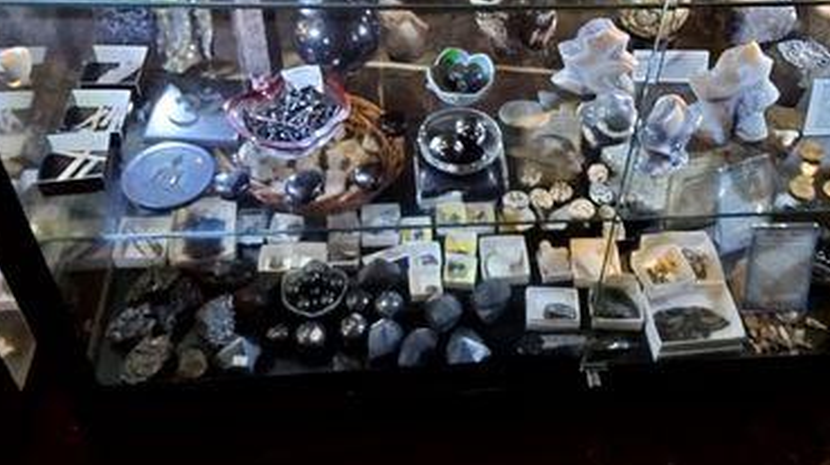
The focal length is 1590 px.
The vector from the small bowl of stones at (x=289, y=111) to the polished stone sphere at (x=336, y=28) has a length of 8 cm.
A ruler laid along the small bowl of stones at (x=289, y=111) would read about 10 cm.
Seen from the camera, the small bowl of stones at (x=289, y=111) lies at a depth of 127 cm.
